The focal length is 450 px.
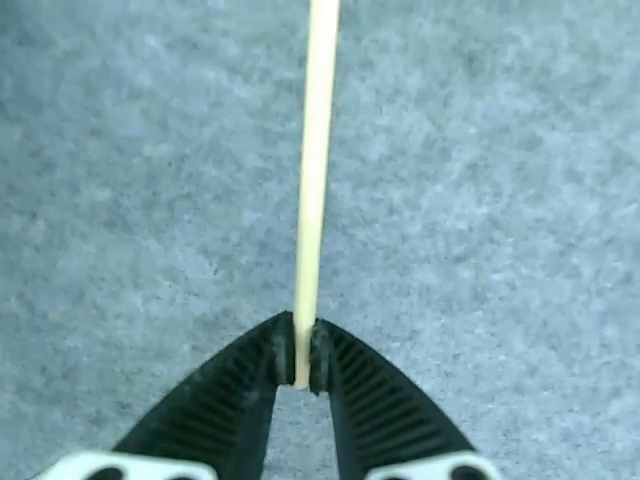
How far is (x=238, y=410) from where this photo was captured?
3.56 inches

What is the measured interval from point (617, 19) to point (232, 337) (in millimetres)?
138

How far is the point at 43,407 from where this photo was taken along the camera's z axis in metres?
0.16

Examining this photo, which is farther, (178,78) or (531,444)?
(531,444)

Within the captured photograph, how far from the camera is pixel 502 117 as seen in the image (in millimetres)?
117

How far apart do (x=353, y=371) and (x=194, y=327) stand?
6.6cm

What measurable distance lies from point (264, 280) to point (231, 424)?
0.06m

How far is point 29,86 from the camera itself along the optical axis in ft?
0.39

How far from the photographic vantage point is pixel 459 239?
131 mm

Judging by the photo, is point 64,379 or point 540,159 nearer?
point 540,159

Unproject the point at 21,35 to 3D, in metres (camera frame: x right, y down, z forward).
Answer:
(-0.079, -0.052, 0.114)

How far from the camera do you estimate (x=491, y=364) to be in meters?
0.15

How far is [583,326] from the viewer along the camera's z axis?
0.461 ft

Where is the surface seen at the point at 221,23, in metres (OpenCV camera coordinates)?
(-0.027, -0.053, 0.111)

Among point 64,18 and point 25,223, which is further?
point 25,223

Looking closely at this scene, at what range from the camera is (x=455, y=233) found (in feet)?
0.43

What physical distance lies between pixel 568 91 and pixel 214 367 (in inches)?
4.28

